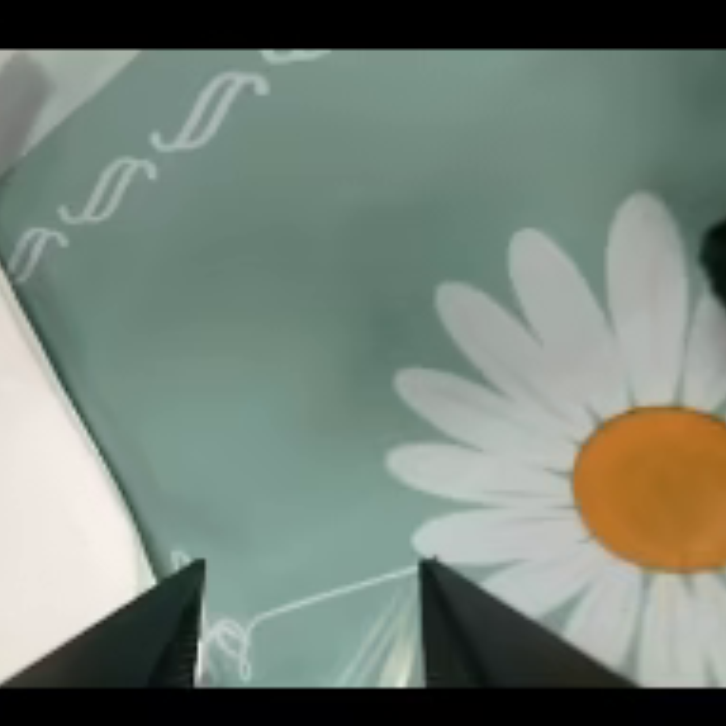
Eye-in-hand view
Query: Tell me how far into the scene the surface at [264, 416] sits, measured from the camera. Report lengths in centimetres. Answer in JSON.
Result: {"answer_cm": 21.2}
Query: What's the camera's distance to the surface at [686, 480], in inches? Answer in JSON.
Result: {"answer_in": 6.9}
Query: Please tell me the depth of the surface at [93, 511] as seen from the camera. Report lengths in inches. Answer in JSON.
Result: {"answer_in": 9.8}
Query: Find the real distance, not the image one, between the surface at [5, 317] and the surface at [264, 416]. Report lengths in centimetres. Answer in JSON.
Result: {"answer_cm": 8.1}
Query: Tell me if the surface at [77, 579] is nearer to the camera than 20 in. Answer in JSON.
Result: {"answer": true}
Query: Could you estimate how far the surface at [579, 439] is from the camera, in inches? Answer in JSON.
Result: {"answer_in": 7.2}
